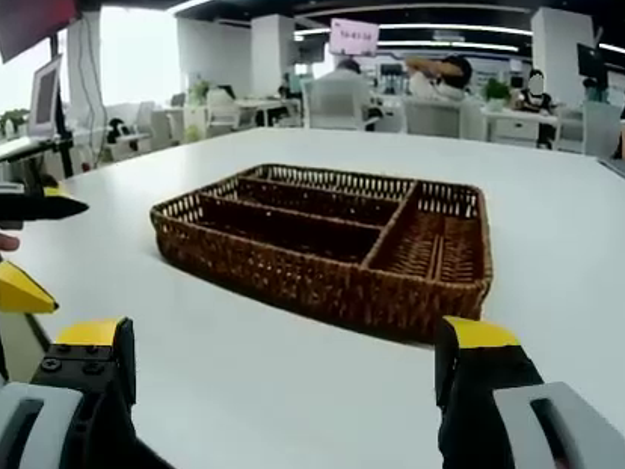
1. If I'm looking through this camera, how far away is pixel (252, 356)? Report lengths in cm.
22.6 cm
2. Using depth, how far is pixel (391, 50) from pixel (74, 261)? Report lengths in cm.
557.8 cm
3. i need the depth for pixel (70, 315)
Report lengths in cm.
23.2 cm
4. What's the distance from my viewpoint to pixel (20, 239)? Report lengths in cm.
35.2 cm
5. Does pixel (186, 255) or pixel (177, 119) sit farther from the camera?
pixel (177, 119)
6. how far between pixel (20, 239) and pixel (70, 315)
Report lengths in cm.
27.1 cm
